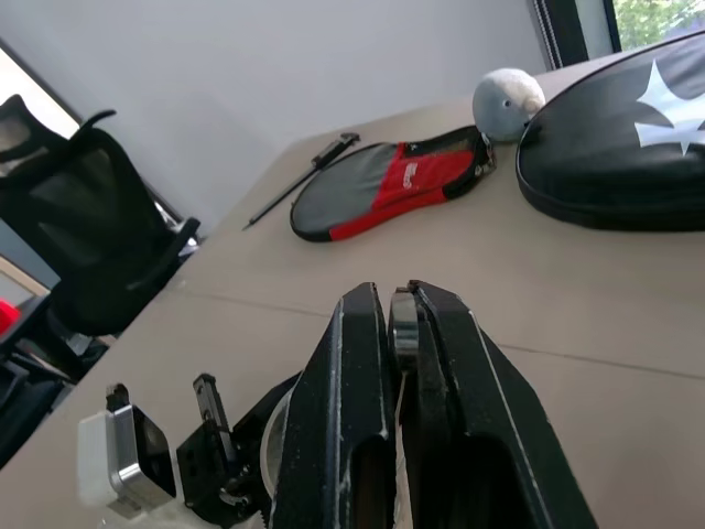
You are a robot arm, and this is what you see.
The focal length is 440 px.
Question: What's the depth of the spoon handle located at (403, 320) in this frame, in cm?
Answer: approx. 7.3 cm

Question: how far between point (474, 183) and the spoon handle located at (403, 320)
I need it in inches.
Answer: approx. 15.0 in

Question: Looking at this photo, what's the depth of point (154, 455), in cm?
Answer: approx. 19.9 cm

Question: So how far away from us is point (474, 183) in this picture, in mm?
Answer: approx. 427 mm

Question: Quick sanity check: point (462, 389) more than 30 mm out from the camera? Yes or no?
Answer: yes

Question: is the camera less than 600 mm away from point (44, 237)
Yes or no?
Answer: no

